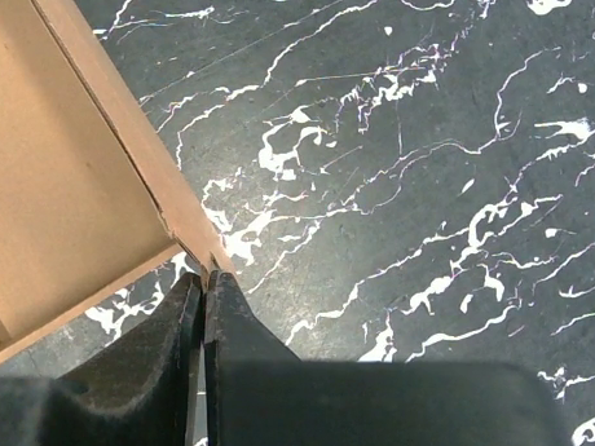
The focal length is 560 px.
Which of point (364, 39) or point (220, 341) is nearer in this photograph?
point (220, 341)

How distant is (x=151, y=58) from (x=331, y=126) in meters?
0.109

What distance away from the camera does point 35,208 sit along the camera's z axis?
289 mm

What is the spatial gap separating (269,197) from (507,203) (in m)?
0.144

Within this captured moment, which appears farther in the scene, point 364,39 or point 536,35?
point 536,35

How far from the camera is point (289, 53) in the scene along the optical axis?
1.054 feet

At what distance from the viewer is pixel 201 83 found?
12.23 inches

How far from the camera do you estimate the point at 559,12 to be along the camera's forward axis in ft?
1.173

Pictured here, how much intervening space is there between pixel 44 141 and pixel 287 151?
13.5cm

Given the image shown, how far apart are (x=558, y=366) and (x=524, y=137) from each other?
13.9cm

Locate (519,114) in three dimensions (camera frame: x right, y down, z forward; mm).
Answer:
(132, -65, 352)

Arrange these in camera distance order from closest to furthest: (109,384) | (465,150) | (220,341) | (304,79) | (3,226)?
(109,384) < (220,341) < (3,226) < (304,79) < (465,150)

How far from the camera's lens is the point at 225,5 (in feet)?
1.029

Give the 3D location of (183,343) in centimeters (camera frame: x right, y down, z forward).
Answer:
(-2.1, 2.2, 10.3)

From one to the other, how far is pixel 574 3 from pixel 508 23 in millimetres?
46

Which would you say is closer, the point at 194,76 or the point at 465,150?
the point at 194,76

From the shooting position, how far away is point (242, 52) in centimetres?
31.6

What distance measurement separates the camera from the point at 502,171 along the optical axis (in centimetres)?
34.9

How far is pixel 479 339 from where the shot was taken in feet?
1.135

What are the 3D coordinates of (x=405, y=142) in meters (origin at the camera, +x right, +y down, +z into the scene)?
(0.062, -0.047, 0.336)

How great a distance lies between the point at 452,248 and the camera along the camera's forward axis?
0.342 m

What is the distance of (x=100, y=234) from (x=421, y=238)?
0.184 m

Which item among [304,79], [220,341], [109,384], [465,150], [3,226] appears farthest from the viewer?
[465,150]
